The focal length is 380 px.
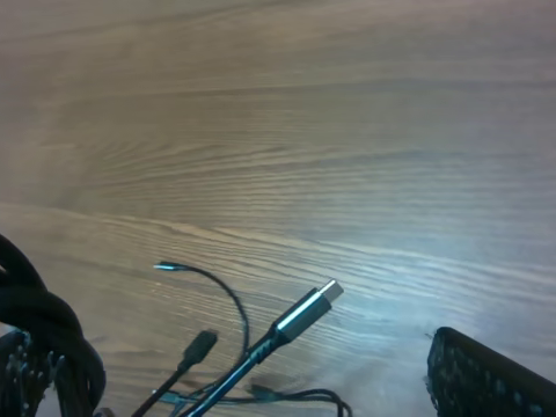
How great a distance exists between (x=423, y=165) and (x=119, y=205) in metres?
0.414

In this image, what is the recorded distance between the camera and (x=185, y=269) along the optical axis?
1.554 feet

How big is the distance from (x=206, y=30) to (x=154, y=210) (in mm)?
318

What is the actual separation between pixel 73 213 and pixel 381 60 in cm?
50.1

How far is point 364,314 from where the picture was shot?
15.66 inches

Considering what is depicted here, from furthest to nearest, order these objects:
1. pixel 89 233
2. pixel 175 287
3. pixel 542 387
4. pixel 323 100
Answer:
1. pixel 89 233
2. pixel 323 100
3. pixel 175 287
4. pixel 542 387

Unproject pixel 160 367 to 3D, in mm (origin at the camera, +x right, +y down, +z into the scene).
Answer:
(-141, 191, 439)

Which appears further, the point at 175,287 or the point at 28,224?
the point at 28,224

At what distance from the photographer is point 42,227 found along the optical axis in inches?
22.58

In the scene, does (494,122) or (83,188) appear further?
(83,188)

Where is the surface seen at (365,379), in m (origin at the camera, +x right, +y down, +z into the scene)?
(0.085, 0.168, 0.377)

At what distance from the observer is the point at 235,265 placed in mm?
456

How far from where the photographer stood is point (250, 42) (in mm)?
576

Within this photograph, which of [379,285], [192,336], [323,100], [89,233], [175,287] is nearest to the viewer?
[379,285]

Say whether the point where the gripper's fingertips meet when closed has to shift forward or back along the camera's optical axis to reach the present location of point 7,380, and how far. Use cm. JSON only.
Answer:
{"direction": "back", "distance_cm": 2.6}

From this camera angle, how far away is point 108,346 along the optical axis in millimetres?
468

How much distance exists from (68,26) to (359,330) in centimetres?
79.1

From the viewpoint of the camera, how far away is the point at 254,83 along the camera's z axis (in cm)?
54.6

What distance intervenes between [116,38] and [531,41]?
2.136ft

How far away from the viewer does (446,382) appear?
9.1 centimetres

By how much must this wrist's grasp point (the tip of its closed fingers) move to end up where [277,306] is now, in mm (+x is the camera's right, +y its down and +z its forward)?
(6, 76, 331)

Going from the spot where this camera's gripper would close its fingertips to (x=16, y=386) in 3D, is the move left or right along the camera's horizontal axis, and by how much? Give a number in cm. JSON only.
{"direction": "left", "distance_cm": 4.5}

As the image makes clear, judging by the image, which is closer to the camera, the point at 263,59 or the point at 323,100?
the point at 323,100

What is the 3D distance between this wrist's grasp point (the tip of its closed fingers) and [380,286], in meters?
0.332

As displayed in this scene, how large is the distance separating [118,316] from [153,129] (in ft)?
0.931

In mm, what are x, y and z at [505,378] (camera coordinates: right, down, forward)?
(42, 31, 72)

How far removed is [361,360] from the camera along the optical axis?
15.09 inches
